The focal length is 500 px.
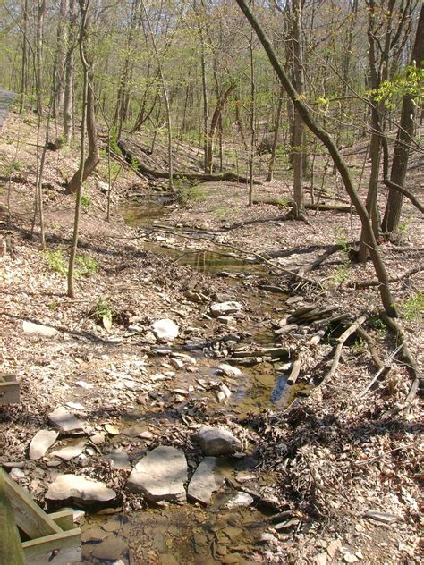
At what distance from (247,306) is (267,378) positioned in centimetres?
266

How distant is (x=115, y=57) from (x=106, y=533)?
58.2 feet

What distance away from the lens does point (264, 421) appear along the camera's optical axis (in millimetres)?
5445

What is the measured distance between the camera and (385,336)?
276 inches

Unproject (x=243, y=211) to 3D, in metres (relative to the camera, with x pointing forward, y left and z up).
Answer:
(16.53, -1.06, 2.37)

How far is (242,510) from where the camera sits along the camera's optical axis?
167 inches

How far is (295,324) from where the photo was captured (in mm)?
8180

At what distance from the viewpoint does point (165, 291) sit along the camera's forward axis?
30.1ft

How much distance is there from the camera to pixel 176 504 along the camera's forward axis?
14.0ft

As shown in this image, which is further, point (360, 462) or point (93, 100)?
point (93, 100)

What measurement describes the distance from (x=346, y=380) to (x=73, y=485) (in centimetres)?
344

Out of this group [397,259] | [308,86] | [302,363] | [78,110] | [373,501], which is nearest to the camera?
[373,501]

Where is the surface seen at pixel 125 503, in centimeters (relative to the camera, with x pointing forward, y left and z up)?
(417, 73, -186)

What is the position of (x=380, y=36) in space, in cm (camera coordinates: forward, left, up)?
(913, -311, 454)

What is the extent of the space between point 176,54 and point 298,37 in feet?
30.8

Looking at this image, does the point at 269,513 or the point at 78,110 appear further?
the point at 78,110

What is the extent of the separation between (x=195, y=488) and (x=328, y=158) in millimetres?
16285

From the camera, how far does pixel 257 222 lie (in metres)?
15.2

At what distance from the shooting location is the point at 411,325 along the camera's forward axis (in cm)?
717

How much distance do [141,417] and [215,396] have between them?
3.35 feet

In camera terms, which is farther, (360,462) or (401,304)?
(401,304)

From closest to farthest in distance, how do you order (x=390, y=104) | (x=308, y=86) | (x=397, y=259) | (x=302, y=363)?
(x=390, y=104), (x=302, y=363), (x=397, y=259), (x=308, y=86)

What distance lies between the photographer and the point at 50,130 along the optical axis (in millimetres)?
19875
